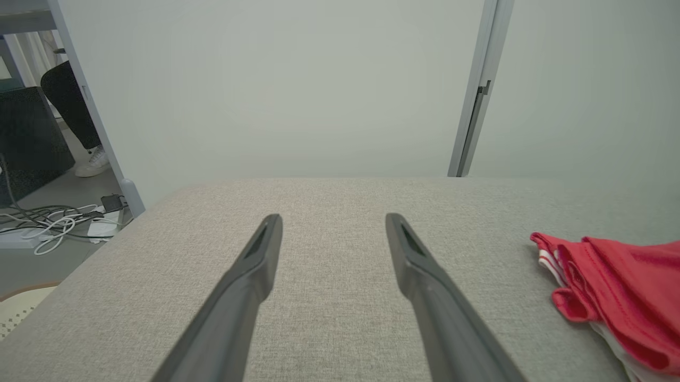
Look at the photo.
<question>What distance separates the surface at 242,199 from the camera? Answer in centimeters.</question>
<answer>Roughly 40.6 centimeters.</answer>
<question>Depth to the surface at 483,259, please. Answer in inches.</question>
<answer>Approximately 10.4 inches.</answer>
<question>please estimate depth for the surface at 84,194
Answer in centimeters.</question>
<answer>130.1 centimeters or so.</answer>
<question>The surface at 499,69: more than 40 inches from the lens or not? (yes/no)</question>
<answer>no</answer>
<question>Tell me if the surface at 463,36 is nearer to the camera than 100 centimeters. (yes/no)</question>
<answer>yes</answer>
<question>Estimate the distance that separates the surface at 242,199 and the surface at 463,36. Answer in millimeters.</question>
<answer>Best guess: 586 millimeters.</answer>
